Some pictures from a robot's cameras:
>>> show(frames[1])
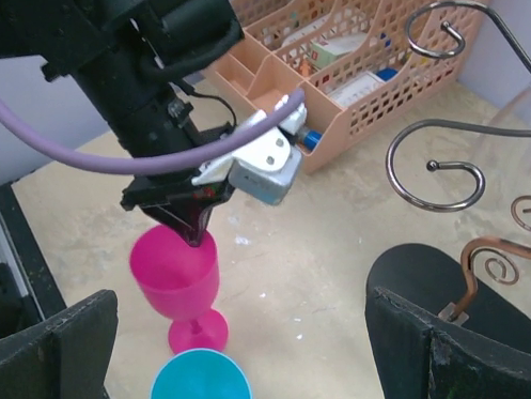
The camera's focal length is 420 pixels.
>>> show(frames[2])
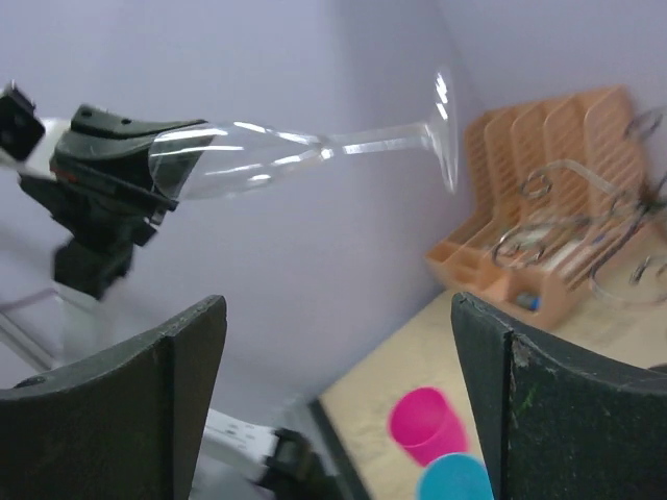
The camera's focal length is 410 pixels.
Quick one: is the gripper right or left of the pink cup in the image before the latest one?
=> right
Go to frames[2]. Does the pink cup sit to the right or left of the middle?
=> right
